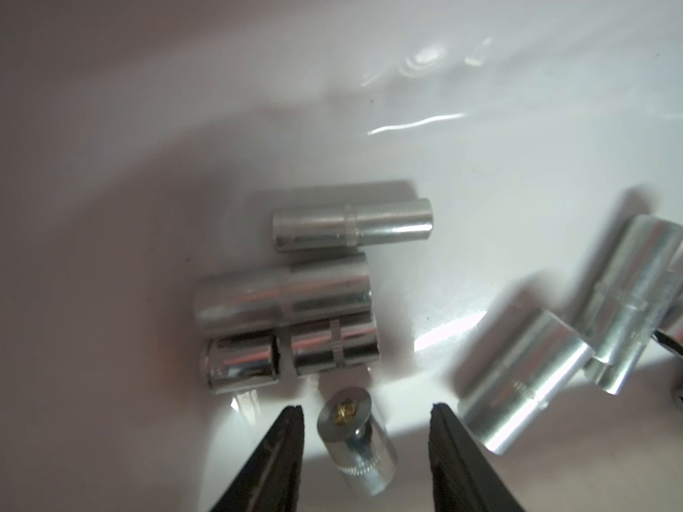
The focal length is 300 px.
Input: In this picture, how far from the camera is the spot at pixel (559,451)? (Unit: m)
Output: 0.121 metres
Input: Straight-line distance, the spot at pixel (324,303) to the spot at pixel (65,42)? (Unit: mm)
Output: 90 millimetres
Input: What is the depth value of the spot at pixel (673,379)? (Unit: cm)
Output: 11.5 centimetres
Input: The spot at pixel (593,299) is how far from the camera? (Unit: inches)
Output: 3.9 inches
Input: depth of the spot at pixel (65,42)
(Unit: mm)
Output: 79 millimetres
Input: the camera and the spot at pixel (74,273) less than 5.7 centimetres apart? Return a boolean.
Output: False
